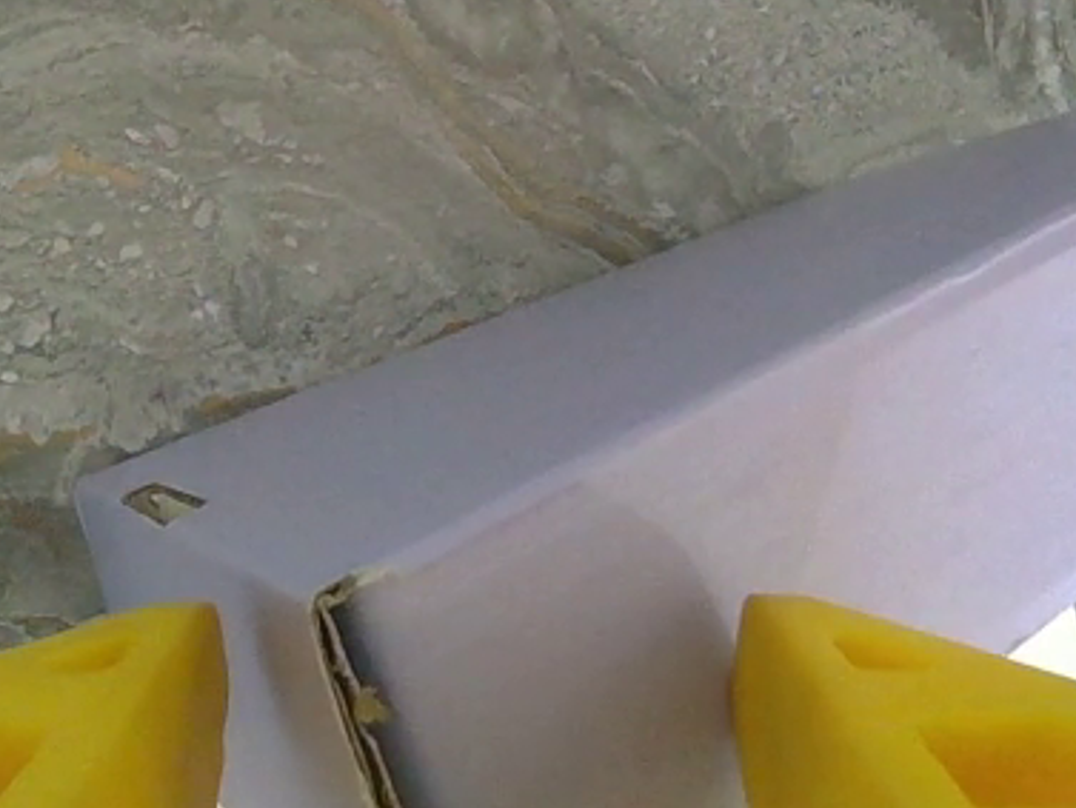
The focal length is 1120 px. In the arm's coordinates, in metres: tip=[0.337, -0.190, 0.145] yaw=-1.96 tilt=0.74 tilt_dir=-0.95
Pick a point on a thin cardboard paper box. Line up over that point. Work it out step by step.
Thin cardboard paper box: pixel (917, 398)
Where the gripper would land: (475, 665)
Error right in the image ≈ 0.041 m
Error up in the image ≈ 0.022 m
Image right, in the arm's axes = (cos(yaw), sin(yaw)) = (cos(-1.96), sin(-1.96)) = (-0.379, -0.925)
Image up, in the arm's axes = (-sin(yaw), cos(yaw)) = (0.925, -0.379)
Move = error right × image right + error up × image up = 0.041 × (-0.379, -0.925) + 0.022 × (0.925, -0.379) = (0.005, -0.046) m
Goal = tip + move = (0.337, -0.190) + (0.005, -0.046) = (0.342, -0.236) m
Length of the move = √(0.005² + (-0.046)²) = 0.046 m
Already lined up (within 0.02 m)? 0.046 ≥ 0.02, so no
